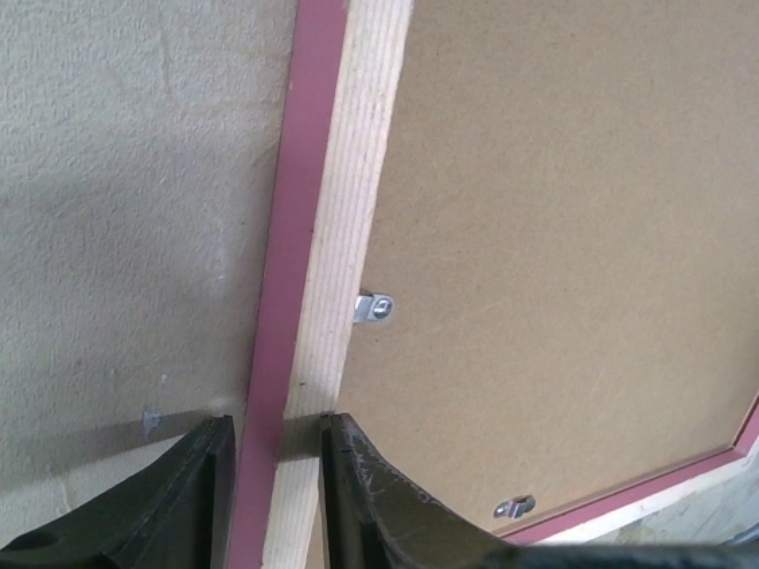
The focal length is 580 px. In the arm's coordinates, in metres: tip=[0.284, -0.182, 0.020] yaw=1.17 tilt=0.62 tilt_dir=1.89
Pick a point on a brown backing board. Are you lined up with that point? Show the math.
Brown backing board: pixel (625, 174)
Where the gripper would land if lowered straight down: (277, 426)
Offset right in the picture ≈ 0.132 m
Offset up in the picture ≈ 0.052 m
Picture right, in the arm's axes = (cos(yaw), sin(yaw)) = (cos(1.17), sin(1.17)) = (0.390, 0.921)
Picture up, in the arm's axes = (-sin(yaw), cos(yaw)) = (-0.921, 0.390)
Move = offset right × picture right + offset up × picture up = 0.132 × (0.390, 0.921) + 0.052 × (-0.921, 0.390) = (0.004, 0.142) m
Target = tip + move = (0.284, -0.182) + (0.004, 0.142) = (0.288, -0.040) m
Length of the move = √(0.004² + 0.142²) = 0.142 m
Lined up (within 0.02 m)? 0.142 ≥ 0.02, so no
